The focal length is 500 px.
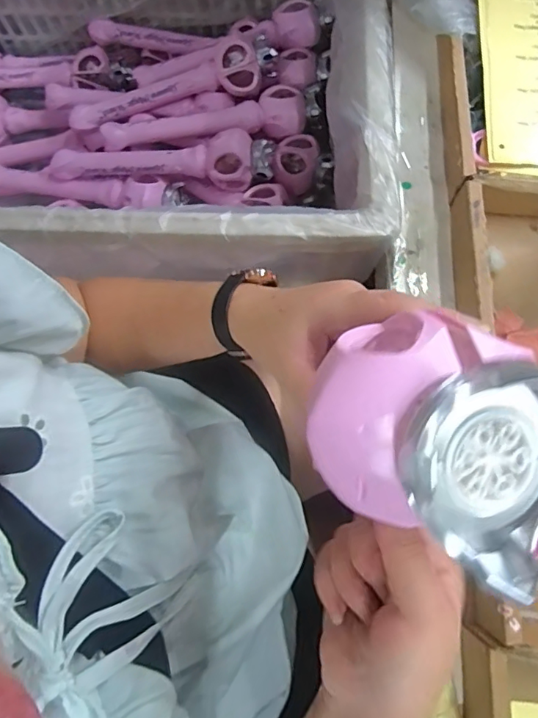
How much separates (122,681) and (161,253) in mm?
321

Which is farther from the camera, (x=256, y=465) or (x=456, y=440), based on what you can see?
(x=256, y=465)

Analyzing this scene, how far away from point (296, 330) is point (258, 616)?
0.814 ft

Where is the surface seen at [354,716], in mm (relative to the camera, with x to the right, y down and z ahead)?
(42, 164, 280)

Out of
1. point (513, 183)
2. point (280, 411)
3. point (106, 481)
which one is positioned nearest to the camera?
point (106, 481)

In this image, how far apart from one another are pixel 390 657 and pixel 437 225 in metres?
0.351

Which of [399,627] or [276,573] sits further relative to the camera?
[276,573]

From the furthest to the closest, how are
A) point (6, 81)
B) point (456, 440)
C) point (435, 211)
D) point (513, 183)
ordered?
point (6, 81), point (435, 211), point (513, 183), point (456, 440)

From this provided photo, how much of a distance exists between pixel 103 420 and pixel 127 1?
0.841 metres

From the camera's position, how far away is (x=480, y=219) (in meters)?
0.407

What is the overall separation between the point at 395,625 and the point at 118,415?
0.592 feet

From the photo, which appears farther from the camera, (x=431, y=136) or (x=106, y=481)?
(x=431, y=136)

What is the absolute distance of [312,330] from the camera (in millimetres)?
267

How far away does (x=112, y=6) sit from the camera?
2.635ft

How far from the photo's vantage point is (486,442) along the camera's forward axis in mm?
184

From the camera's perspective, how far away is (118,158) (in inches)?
29.97

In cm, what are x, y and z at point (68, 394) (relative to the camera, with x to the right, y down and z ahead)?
(-10.9, 1.4, 28.8)

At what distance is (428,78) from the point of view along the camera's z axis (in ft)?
1.621

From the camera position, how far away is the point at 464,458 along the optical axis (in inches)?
7.25

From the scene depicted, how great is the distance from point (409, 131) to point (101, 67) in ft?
2.158

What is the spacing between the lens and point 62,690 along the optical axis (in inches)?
8.38

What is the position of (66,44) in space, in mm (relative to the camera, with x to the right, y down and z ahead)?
(-393, -617, 881)

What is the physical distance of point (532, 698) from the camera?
39.4cm
